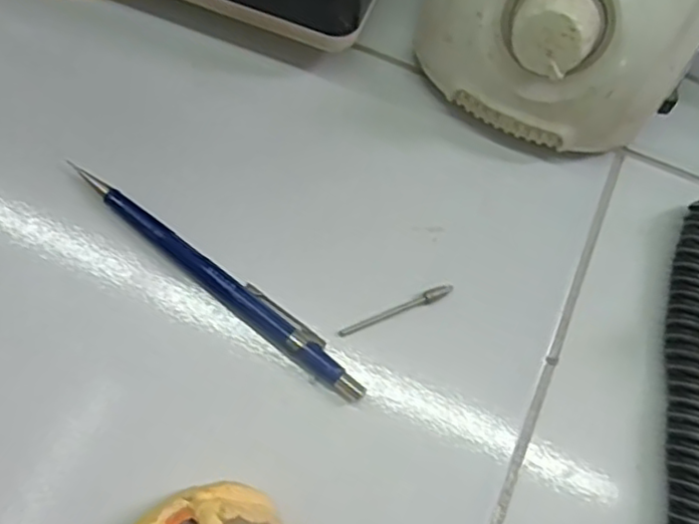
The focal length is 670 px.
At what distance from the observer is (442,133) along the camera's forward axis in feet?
0.901

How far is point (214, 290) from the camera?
0.244 m

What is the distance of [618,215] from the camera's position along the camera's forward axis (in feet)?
0.885

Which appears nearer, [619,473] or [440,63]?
[619,473]

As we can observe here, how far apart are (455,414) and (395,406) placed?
2.2cm

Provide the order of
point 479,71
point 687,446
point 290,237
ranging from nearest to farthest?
point 687,446
point 479,71
point 290,237

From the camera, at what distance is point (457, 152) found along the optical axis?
27.2 centimetres

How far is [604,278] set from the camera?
0.261 metres

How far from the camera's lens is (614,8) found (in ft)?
0.740

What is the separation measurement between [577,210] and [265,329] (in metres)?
0.134

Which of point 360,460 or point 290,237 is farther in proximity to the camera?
point 290,237

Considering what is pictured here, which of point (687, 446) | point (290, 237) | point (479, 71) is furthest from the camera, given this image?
point (290, 237)

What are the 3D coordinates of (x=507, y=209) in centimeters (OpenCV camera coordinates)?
(6.3, -2.1, 26.7)

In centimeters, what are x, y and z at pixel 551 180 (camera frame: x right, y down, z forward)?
(8.3, -3.3, 27.4)

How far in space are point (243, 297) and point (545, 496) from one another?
127 millimetres

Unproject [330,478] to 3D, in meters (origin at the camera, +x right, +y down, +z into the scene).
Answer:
(-0.006, 0.075, 0.231)

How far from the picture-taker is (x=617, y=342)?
0.252m

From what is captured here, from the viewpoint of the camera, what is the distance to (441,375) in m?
0.245

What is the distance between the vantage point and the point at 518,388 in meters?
0.245

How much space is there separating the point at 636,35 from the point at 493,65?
0.049 meters

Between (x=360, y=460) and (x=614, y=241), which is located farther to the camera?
(x=614, y=241)

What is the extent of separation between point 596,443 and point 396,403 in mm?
72

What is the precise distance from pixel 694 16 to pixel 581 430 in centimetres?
14.9
